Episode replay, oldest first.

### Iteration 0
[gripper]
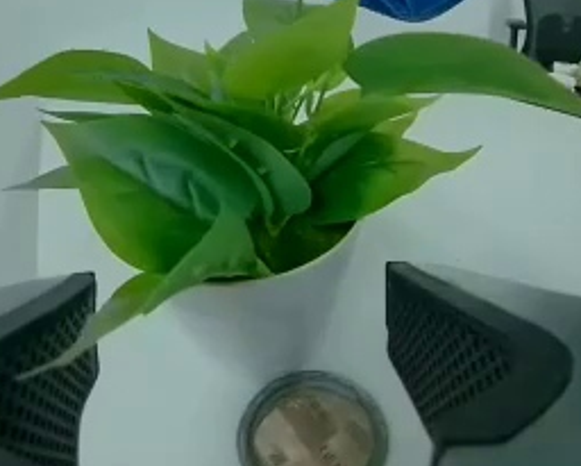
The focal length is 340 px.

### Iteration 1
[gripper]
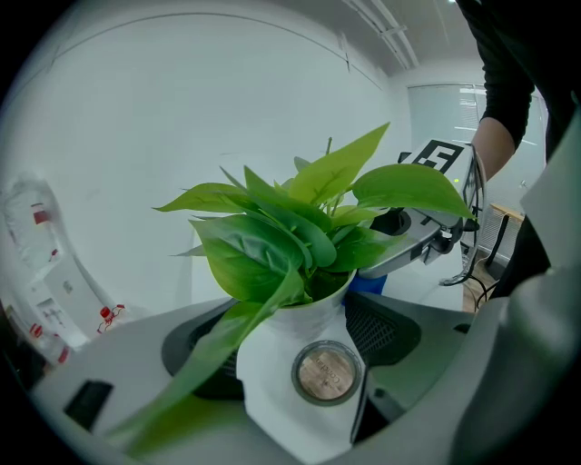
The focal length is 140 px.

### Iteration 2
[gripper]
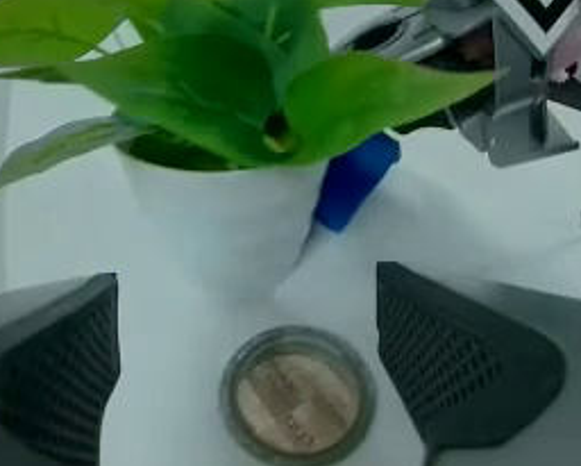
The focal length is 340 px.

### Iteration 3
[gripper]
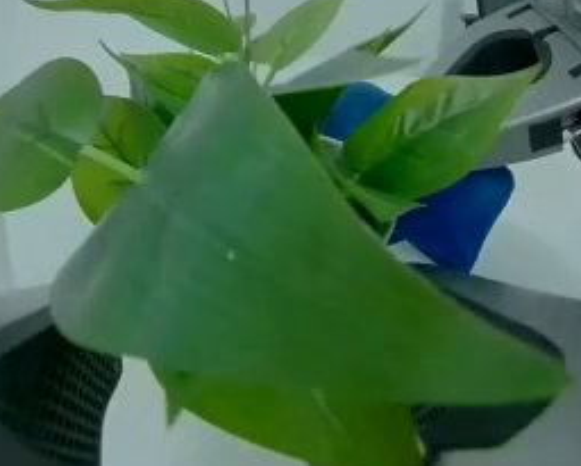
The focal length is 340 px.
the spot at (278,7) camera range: 0.896 metres.
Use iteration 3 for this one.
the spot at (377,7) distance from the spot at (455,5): 0.726 metres.
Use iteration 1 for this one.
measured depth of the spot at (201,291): 0.260 metres.
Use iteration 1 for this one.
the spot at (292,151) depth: 0.878 metres.
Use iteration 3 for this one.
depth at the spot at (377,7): 1.227 metres.
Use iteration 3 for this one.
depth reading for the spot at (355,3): 1.119 metres.
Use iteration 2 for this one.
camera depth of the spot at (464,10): 0.154 metres.
